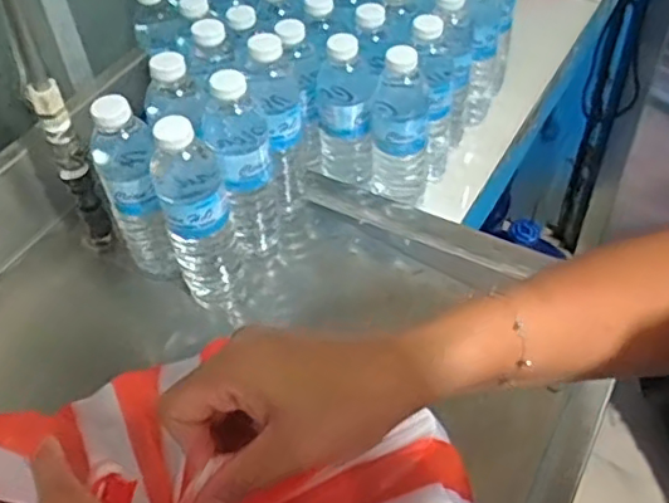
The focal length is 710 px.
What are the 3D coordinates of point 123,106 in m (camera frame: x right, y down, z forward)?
(-0.177, -0.122, 0.594)

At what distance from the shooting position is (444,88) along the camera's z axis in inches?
30.84

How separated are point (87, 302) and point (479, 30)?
55.7 centimetres

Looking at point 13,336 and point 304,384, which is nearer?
point 304,384

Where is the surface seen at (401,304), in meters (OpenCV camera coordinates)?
(0.068, 0.054, 0.716)

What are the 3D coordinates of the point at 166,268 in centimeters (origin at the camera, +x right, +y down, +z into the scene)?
(-17.2, 1.7, 72.5)

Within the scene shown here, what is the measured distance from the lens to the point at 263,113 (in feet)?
2.23

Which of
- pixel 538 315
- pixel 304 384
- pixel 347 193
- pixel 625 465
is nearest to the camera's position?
pixel 304 384

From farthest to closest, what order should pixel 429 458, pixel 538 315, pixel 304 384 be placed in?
pixel 429 458, pixel 538 315, pixel 304 384

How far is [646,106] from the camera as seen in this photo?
85.00 inches

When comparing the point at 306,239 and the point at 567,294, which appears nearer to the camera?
the point at 567,294

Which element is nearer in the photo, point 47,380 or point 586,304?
point 586,304

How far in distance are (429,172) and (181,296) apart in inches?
12.99

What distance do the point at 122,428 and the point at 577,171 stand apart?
1537 mm

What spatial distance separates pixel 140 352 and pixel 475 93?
53.4 centimetres

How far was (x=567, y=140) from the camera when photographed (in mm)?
1661

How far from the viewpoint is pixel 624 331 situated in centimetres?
37.2

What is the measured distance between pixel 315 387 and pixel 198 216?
0.34 meters

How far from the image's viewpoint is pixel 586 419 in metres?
0.60

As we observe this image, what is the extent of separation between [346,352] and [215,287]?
0.41 meters

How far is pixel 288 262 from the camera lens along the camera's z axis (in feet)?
2.47

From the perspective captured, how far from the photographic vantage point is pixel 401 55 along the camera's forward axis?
0.70m

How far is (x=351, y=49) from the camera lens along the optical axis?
71.4 centimetres
